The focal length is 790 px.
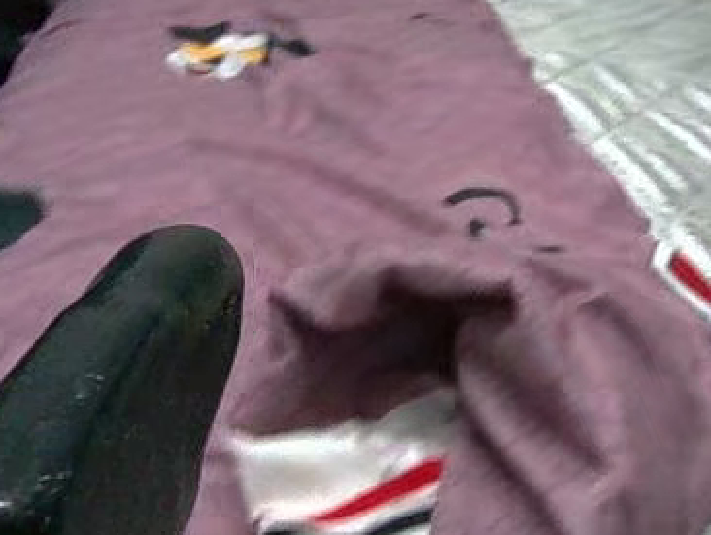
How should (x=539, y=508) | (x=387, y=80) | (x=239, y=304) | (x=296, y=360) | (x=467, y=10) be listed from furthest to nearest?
(x=467, y=10) > (x=387, y=80) > (x=296, y=360) > (x=539, y=508) > (x=239, y=304)

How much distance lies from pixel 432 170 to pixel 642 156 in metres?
0.194

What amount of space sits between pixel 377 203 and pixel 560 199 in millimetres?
104

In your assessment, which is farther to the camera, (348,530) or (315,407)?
(315,407)

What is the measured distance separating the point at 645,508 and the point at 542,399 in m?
0.061

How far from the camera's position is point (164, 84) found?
0.625 meters

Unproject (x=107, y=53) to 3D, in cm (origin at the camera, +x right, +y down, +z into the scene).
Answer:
(-20.6, -18.0, 68.3)

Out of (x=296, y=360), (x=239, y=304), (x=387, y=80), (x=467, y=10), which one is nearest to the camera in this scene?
(x=239, y=304)

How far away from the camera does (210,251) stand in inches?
3.84

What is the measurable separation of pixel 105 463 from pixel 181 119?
523 mm

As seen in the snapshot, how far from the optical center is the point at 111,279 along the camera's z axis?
0.279ft

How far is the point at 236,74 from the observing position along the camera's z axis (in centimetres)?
64.5

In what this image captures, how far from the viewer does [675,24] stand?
888 mm

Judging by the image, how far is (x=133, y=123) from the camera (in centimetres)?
55.7

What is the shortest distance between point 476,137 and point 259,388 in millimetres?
305

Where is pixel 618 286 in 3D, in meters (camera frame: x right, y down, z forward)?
(0.096, 0.007, 0.282)

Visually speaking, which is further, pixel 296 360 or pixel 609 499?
pixel 296 360

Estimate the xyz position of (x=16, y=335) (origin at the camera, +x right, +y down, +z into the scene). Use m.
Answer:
(-0.142, 0.028, 0.355)

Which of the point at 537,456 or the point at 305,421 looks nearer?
the point at 537,456

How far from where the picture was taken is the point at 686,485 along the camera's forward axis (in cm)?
27.0

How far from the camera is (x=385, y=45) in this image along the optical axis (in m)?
0.695

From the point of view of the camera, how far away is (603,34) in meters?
0.840
